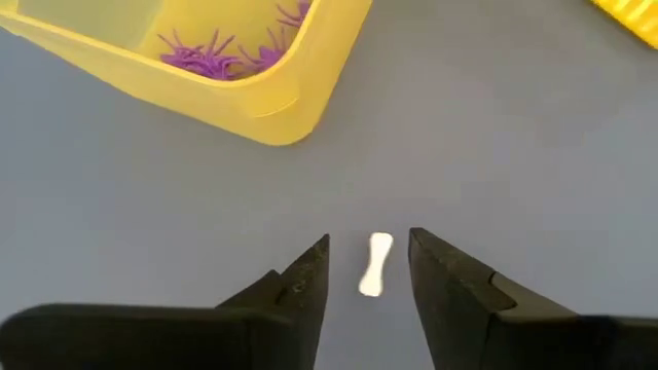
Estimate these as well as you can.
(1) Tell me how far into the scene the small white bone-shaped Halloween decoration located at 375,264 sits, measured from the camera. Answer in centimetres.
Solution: Around 13.2cm.
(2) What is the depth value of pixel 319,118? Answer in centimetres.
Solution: Around 15.1cm.
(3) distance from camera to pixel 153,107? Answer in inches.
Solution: Around 6.4in.
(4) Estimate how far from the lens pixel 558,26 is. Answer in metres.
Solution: Around 0.150m.
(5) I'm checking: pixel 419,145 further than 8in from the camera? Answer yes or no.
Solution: No.
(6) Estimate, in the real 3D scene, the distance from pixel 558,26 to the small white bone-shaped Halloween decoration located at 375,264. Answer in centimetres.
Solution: Around 13.7cm.
